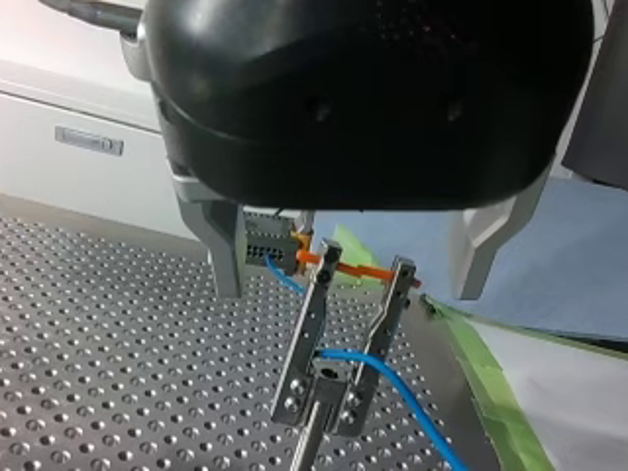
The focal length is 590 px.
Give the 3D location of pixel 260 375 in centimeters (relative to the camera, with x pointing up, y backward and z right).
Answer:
(-10.1, -42.5, -3.9)

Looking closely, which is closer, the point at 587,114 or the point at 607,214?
the point at 607,214

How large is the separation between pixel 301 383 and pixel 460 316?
1.678 feet

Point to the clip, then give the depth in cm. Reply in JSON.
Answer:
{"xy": [314, 324], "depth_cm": 18.7}

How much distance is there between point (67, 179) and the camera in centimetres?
107.6

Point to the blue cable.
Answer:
(401, 387)

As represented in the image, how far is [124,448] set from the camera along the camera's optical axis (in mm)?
313

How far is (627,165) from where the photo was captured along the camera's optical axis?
115.4 centimetres

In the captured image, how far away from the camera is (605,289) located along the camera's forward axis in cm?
80.0

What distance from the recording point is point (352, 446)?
37.5 cm

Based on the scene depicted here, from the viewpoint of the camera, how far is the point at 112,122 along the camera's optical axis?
1061 mm

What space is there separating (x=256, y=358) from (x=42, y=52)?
3.400ft

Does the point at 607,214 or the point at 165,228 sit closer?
the point at 607,214

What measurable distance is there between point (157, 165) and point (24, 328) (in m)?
0.713

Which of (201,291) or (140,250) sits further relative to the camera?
(140,250)

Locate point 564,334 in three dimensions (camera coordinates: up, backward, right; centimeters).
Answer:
(-11.9, -71.8, 29.9)

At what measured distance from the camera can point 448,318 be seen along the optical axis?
2.098 feet

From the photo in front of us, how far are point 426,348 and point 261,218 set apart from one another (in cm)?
24.6

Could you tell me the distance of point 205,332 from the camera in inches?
18.10
